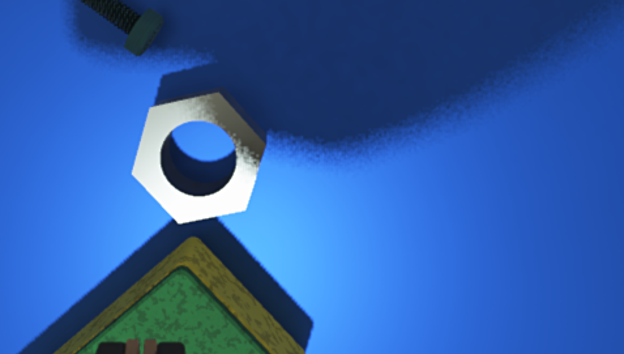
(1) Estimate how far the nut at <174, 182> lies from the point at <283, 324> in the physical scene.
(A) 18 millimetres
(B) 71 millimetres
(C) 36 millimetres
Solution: B
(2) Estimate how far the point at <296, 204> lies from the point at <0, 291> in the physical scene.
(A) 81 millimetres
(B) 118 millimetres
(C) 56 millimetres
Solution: B
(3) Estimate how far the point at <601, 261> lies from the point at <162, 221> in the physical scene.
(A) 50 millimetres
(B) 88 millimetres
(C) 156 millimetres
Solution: C
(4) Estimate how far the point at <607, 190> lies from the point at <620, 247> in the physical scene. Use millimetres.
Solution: 22 millimetres
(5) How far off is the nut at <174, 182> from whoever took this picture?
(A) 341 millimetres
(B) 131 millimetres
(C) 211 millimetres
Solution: C
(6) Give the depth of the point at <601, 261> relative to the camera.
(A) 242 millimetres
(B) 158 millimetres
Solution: A
